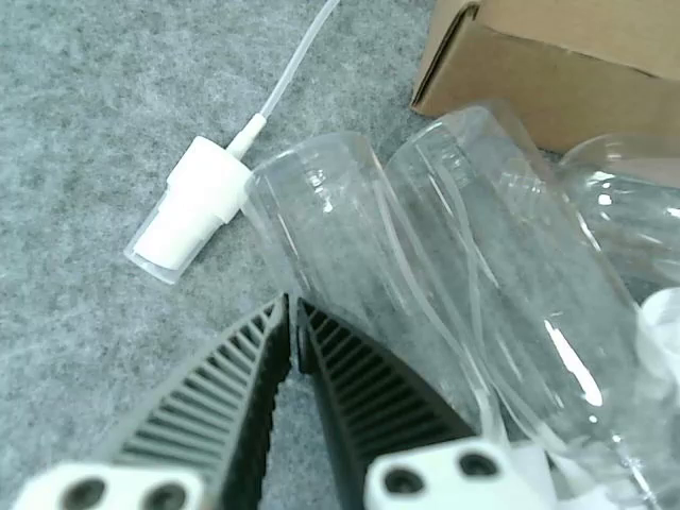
Q1. Quick one: the spot at pixel x=169, y=483 nearer the lens than the spot at pixel x=216, y=383? Answer yes or no.
A1. Yes.

Q2. distance from the spot at pixel x=410, y=445 to the spot at pixel x=392, y=420?
A2. 0.7 cm.

Q3. How much distance separates the camera from the spot at pixel x=410, y=445?
A3. 8.3 cm.

Q4. Quick sanity check: the spot at pixel x=338, y=392 more than 20 cm out from the camera? Answer yes or no.
A4. No.

Q5. Distance of the spot at pixel x=445, y=414 from the lens?
A5. 8.7 cm.

Q6. Does the spot at pixel x=210, y=463 fall at a range of less than 3 cm from the camera? Answer yes or no.
A6. No.

Q7. Estimate the distance between the camera and the spot at pixel x=392, y=420.
A7. 8.8 cm.

